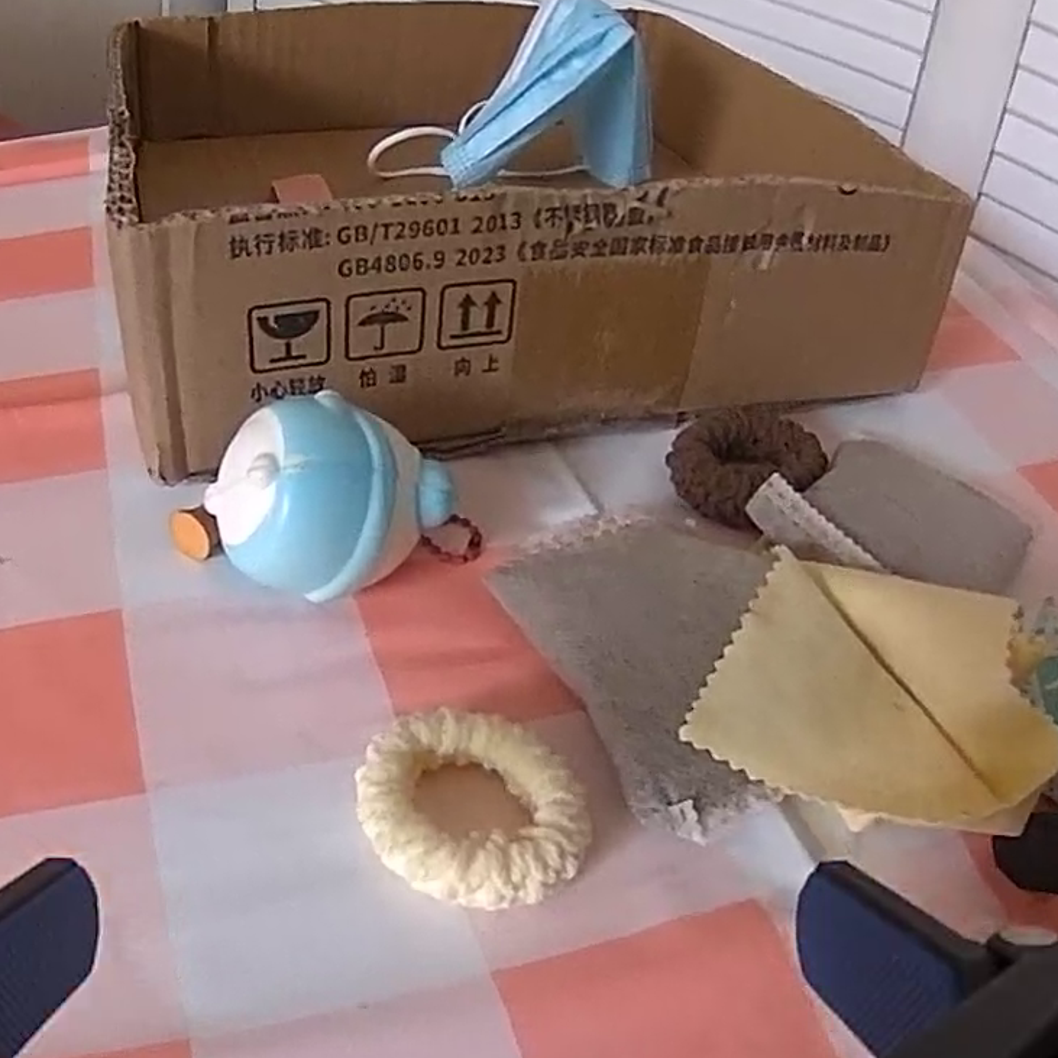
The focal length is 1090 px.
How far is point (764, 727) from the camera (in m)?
0.213
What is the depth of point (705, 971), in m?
0.193
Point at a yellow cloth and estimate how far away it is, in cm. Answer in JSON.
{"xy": [858, 691], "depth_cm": 21.3}
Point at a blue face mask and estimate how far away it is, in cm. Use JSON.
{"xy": [576, 70], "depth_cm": 35.2}
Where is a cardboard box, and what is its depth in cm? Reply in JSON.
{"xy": [786, 259], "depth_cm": 28.6}
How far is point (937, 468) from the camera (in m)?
0.320
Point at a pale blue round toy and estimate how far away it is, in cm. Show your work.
Position in the image: (319, 495)
Endpoints: (233, 439), (402, 561)
Span in pixels = √((402 − 233)² + (561 − 439)²) = 208 px
Real span ≈ 4.7 cm
Distance from the camera = focal length × real span ÷ span in pixels = 1090 × 4.7 ÷ 208 = 24.6 cm
